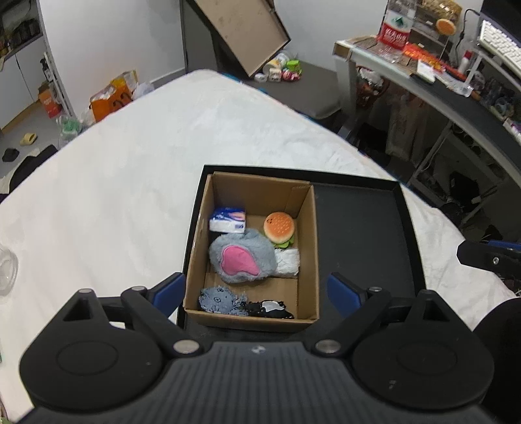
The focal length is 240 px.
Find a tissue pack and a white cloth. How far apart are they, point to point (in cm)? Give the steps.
Tissue pack: at (227, 221), depth ≈ 34.6 cm
White cloth: at (287, 263), depth ≈ 35.2 cm
Gap in the image plane ≈ 10.7 cm
Depth gap = 35.2 - 34.6 = 0.6 cm
Total distance = √(gap in the image plane² + depth gap²) = √(10.7² + 0.6²) = 10.7 cm
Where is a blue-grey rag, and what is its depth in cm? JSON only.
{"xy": [221, 300], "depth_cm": 30.9}
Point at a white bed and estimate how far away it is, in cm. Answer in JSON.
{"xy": [130, 170], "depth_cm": 48.9}
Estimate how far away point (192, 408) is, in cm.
3.7
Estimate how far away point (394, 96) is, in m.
0.68
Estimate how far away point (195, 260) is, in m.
0.29
